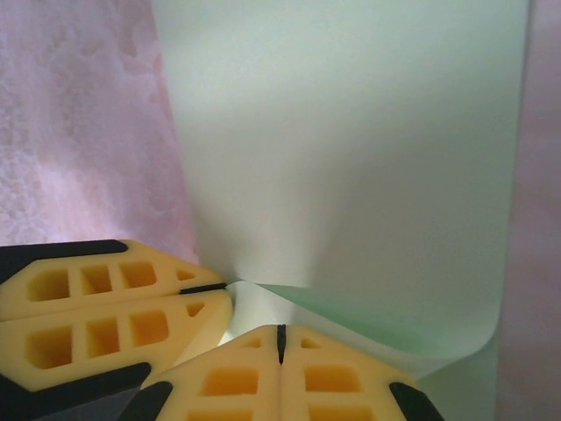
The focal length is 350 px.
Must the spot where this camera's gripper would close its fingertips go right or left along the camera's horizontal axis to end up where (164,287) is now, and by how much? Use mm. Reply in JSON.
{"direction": "left", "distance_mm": 37}

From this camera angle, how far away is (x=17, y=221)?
0.35 m

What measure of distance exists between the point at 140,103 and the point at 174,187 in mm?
37

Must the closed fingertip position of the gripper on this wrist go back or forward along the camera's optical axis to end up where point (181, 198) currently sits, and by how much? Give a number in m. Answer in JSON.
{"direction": "forward", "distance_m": 0.039}

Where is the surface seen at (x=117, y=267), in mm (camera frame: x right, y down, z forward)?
(-51, 17, 108)

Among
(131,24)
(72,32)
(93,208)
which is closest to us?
(131,24)

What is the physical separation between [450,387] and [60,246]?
0.378ft

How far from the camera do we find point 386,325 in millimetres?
84

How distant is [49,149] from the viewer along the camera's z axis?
22.6 centimetres

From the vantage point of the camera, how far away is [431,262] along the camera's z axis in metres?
0.07

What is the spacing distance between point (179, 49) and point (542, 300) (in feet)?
0.39

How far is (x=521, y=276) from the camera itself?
6.2 cm

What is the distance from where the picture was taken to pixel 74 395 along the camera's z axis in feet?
0.26

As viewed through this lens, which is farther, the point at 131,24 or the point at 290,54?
the point at 131,24

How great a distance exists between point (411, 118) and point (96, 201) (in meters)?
0.18

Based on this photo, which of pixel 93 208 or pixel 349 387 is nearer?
pixel 349 387

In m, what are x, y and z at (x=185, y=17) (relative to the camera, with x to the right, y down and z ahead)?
(-0.030, -0.061, 0.106)

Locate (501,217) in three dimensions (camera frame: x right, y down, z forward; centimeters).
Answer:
(4.0, 0.1, 6.2)

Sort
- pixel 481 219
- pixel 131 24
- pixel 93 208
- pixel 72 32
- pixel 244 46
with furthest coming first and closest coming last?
pixel 93 208 → pixel 72 32 → pixel 131 24 → pixel 244 46 → pixel 481 219

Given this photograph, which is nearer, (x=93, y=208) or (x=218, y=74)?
(x=218, y=74)

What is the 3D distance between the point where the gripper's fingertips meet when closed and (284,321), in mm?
13

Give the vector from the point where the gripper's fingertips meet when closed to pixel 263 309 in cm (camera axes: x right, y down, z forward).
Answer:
(-0.6, -0.4, 1.9)

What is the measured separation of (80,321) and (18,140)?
0.834ft

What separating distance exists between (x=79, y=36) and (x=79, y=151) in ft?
0.20

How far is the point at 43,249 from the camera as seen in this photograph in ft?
0.34

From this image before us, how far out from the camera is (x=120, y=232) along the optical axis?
179 mm

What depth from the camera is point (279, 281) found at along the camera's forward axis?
0.11 metres
